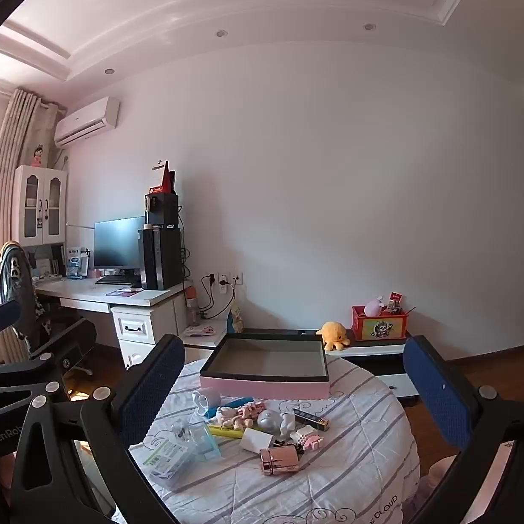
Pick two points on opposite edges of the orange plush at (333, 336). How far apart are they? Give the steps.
True span ≈ 17.6 cm
Edges: (326, 322), (341, 350)
Apparent span = sqrt((341 - 326)^2 + (350 - 322)^2) = 32 px
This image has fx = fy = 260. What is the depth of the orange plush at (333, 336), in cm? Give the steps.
Distance from the camera = focal length * true span / apparent span = 260 * 17.6 / 32 = 143.0 cm
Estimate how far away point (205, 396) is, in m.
0.434
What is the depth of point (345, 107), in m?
1.532
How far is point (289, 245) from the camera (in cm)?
164.1
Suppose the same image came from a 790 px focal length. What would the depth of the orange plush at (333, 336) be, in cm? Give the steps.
Distance from the camera = focal length * true span / apparent span = 790 * 17.6 / 32 = 434.5 cm
